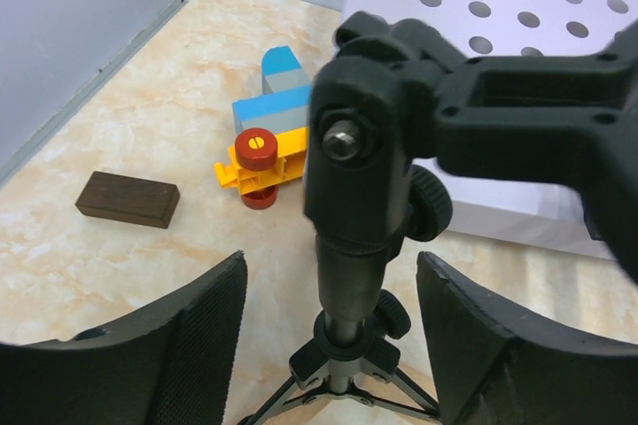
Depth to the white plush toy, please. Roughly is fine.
There isn't a white plush toy in this view.
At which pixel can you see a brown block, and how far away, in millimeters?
<128, 199>, 259 mm
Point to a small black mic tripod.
<353, 266>
